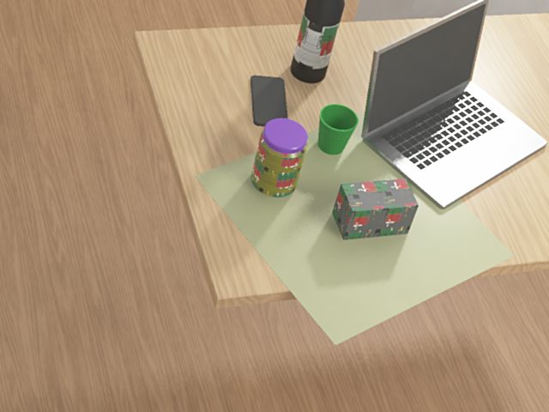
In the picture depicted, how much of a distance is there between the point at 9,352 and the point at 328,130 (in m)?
0.92

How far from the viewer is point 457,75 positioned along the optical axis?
2515mm

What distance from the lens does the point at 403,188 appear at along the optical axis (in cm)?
221.2

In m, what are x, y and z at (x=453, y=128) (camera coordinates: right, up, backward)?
(0.364, 0.158, -2.453)

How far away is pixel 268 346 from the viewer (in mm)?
2820

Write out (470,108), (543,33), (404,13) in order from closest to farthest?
(470,108), (543,33), (404,13)

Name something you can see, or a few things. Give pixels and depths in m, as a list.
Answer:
- box (374, 209): 2.163 m
- phone (268, 99): 2.422 m

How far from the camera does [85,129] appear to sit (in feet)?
10.50

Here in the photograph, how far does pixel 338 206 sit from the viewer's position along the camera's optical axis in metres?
2.21

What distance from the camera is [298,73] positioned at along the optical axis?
2.48 metres

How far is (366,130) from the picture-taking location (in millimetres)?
2378

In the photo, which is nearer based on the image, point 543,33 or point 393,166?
point 393,166

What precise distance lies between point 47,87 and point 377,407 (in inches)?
50.01

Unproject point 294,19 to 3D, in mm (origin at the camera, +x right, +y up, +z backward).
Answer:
(62, 570, -3679)

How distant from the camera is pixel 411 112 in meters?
2.46

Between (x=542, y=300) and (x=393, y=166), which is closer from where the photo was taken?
(x=393, y=166)

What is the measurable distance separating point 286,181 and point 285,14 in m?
1.57

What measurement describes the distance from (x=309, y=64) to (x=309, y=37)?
0.220 ft
